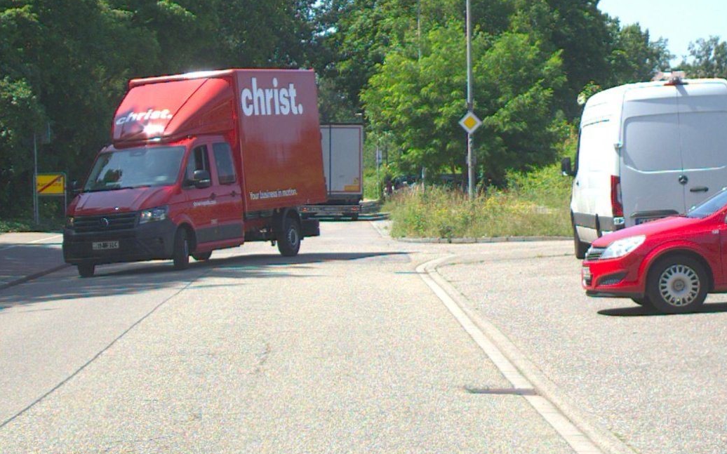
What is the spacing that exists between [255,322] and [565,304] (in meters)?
4.04

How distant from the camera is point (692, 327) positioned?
2258 cm

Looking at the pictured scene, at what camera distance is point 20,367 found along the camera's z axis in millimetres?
19820

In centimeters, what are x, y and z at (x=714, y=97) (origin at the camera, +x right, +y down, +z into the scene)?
(477, -175, 3262)

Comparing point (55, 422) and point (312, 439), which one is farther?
point (55, 422)

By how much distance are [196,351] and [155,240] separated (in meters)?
18.7

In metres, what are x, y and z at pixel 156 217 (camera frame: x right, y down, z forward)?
(-3.41, -0.15, 39.59)

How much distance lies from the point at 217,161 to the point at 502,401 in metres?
25.1

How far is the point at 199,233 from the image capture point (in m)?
39.7

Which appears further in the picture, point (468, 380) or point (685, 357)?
point (685, 357)

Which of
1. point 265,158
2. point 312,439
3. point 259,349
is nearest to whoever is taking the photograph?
point 312,439

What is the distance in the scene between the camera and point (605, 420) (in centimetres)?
1516

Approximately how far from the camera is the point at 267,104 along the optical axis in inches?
1669

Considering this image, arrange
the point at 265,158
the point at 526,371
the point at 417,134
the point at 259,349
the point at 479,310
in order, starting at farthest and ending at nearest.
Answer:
the point at 417,134 > the point at 265,158 > the point at 479,310 > the point at 259,349 > the point at 526,371

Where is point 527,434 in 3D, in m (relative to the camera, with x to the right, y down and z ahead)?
(0.98, 1.24, 14.46)

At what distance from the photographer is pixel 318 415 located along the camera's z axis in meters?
15.6

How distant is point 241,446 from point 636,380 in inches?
199

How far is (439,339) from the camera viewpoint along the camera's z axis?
22.5m

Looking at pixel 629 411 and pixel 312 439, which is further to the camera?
pixel 629 411

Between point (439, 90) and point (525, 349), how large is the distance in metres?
54.5

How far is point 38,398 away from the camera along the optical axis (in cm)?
1688

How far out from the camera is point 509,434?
14451 millimetres

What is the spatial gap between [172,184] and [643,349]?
2023cm
